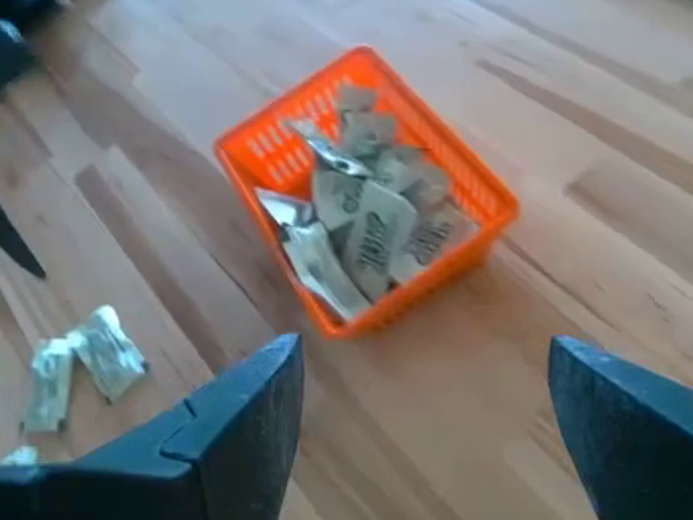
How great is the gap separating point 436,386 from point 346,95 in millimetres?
184

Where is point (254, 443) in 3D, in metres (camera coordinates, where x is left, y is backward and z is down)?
(0.013, -0.076, 0.027)

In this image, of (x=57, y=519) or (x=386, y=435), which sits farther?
(x=386, y=435)

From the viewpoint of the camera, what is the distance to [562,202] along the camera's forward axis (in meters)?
0.29

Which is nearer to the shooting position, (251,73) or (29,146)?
(251,73)

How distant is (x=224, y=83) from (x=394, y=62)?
5.44 inches

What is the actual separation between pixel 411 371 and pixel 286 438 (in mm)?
197

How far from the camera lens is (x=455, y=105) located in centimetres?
34.5

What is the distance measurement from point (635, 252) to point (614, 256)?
1.1 centimetres

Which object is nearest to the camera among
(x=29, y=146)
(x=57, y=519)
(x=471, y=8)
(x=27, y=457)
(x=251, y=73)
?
(x=57, y=519)

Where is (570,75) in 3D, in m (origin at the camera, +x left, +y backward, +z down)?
(-0.147, -0.328, -0.121)

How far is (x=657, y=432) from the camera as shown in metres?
0.07

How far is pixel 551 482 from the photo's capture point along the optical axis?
0.782ft

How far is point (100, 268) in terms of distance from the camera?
0.38 meters

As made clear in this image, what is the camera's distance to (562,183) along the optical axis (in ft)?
0.98

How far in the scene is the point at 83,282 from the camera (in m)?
0.38

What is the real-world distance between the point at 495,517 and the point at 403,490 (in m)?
0.05

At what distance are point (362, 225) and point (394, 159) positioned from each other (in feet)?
0.15

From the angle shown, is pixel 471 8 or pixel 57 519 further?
pixel 471 8

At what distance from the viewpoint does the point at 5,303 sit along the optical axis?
389mm

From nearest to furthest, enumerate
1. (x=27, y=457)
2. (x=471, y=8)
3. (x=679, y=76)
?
(x=679, y=76)
(x=27, y=457)
(x=471, y=8)

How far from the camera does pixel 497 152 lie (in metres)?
0.32

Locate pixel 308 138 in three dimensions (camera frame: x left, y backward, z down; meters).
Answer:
(0.021, -0.301, -0.070)
